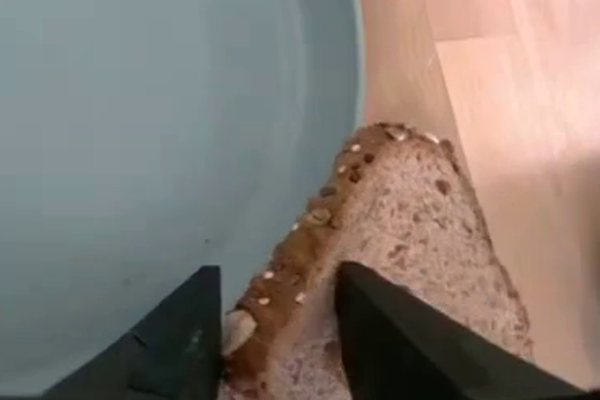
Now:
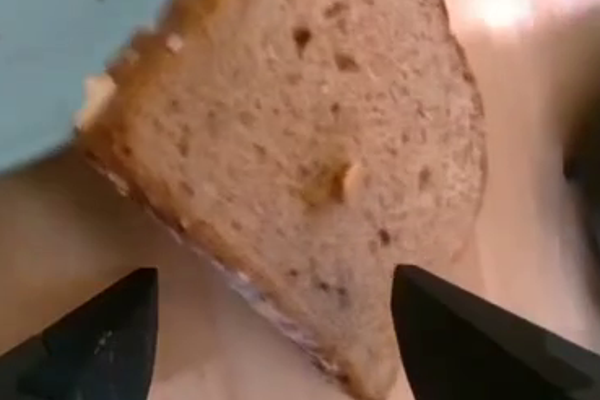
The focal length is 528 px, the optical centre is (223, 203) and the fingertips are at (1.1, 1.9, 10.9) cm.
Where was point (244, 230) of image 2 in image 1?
out of view
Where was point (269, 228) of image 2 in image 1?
out of view
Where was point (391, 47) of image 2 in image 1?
[441, 275]
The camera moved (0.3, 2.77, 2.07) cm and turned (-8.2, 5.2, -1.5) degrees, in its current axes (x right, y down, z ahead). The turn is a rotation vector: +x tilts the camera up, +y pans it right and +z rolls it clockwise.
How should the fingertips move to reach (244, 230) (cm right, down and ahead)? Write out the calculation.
Same point in image 1: out of view, so can't triangulate
Depth ≈ 9.6 cm
Right of the camera = (x - centre x) · depth / focal length = (244 - 223) · 9.6 / 528 = 0.4 cm
Down from the camera = (y - centre y) · depth / focal length = (230 - 203) · 9.6 / 528 = 0.5 cm
From the fingertips = (right, down, depth) - fingertips = (0.4, 0.5, 9.6) - (1.1, 1.9, 10.9) = (-0.7, -1.4, -1.3) cm
Between the fingers? maybe
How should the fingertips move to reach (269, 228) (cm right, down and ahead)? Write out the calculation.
Same point in image 1: out of view, so can't triangulate
Depth ≈ 9.9 cm
Right of the camera = (x - centre x) · depth / focal length = (269 - 223) · 9.9 / 528 = 0.9 cm
Down from the camera = (y - centre y) · depth / focal length = (228 - 203) · 9.9 / 528 = 0.5 cm
From the fingertips = (right, down, depth) - fingertips = (0.9, 0.5, 9.9) - (1.1, 1.9, 10.9) = (-0.2, -1.4, -1.0) cm
Between the fingers? maybe
